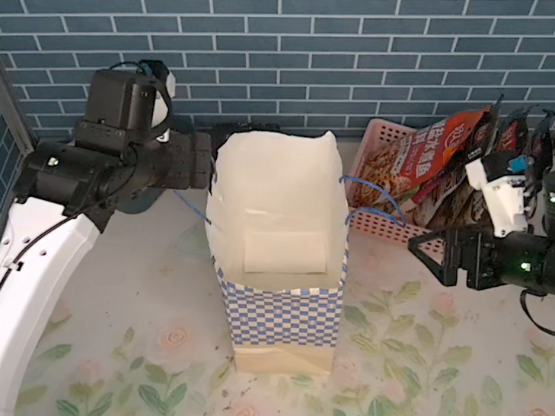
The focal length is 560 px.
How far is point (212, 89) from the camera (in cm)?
117.2
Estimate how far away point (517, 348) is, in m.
0.939
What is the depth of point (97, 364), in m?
0.912
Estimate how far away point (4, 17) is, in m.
1.036
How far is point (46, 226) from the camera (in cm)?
45.9
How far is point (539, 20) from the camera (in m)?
1.045
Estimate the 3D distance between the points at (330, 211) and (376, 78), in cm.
41.0
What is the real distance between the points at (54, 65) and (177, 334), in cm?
59.2
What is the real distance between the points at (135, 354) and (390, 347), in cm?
42.2
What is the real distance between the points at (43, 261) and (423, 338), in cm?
68.5
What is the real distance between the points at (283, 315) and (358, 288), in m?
0.282
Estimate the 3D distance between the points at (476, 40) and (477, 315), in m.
0.522
